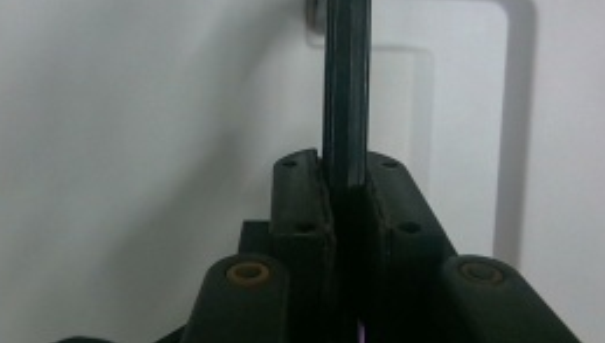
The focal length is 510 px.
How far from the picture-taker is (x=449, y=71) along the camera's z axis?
13.7cm

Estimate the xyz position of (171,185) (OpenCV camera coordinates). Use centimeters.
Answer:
(-4.0, 0.4, 15.5)

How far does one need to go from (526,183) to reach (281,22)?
0.084 metres

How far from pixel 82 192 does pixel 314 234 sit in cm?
10.2

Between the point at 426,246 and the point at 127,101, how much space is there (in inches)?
4.25

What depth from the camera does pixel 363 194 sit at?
9.1 cm

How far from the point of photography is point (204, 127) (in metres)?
0.154

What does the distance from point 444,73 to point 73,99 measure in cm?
10.7

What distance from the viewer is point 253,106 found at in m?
0.155

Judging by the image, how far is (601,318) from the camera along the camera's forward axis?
0.152 meters

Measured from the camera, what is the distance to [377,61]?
13.5cm

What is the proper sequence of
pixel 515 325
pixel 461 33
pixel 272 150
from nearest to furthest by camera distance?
pixel 515 325
pixel 461 33
pixel 272 150

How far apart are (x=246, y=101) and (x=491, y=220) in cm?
7.9

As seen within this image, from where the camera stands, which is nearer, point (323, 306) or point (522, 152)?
point (323, 306)

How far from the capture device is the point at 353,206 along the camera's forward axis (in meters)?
0.090

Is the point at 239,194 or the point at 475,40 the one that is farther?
the point at 239,194

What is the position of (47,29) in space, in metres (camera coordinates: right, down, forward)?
(-0.075, -0.042, 0.147)

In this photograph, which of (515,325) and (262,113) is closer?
(515,325)

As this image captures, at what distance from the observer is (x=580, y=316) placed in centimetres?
15.0

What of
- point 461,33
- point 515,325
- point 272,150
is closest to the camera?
point 515,325

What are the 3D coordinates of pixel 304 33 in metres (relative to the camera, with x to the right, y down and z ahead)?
(0.001, -0.041, 0.153)

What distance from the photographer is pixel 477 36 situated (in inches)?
5.38

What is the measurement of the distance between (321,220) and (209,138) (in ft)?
0.264
